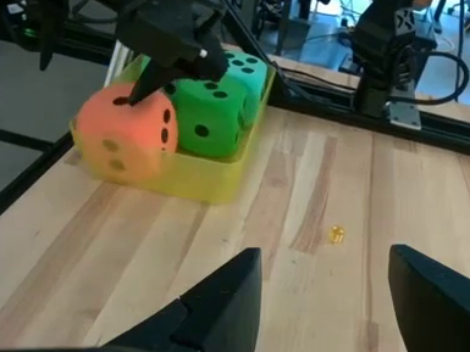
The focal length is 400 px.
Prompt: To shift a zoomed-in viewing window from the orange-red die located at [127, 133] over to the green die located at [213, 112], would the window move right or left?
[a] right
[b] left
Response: [a]

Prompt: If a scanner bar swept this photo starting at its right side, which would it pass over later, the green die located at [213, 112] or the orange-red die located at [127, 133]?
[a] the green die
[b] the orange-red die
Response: [b]

